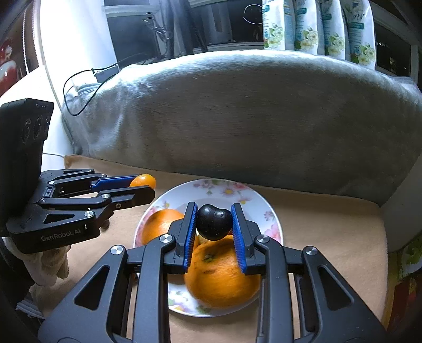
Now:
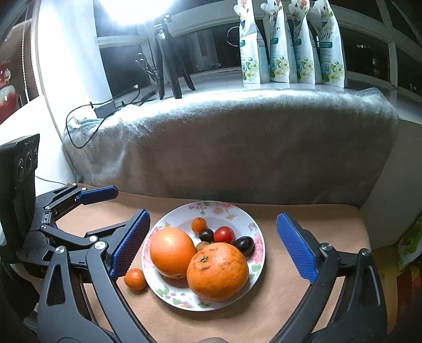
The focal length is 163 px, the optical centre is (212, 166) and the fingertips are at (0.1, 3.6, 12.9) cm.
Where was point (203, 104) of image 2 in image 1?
[221, 57]
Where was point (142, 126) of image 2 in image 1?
[143, 85]
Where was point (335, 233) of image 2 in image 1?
[356, 231]
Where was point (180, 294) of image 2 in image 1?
[174, 292]
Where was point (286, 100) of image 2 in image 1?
[326, 64]
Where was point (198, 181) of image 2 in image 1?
[208, 153]
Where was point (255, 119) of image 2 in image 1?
[287, 82]
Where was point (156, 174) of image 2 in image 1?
[158, 144]
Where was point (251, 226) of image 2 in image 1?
[268, 214]
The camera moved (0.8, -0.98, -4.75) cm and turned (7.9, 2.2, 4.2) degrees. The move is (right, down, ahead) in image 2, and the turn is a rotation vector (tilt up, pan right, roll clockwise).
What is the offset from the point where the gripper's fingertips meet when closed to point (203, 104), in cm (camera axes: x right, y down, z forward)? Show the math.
Same point in image 1: (221, 57)
Lens distortion: too large to triangulate
Estimated depth ≈ 19.9 cm
Right of the camera ≈ -1.1 cm
Down from the camera ≈ -8.1 cm
Offset = (right, down, depth) - fingertips = (-1.1, -8.1, 19.9) - (0.1, 3.6, 12.9) = (-1.2, -11.7, 7.0) cm
Is that point where the fingertips would close? no
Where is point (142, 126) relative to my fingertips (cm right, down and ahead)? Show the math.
Same point in image 1: (143, 85)
Lens distortion: too large to triangulate
Estimated depth ≈ 23.4 cm
Right of the camera ≈ -11.0 cm
Down from the camera ≈ -6.3 cm
Offset = (right, down, depth) - fingertips = (-11.0, -6.3, 23.4) - (0.1, 3.6, 12.9) = (-11.1, -9.9, 10.5) cm
Is that point where the fingertips would close? no
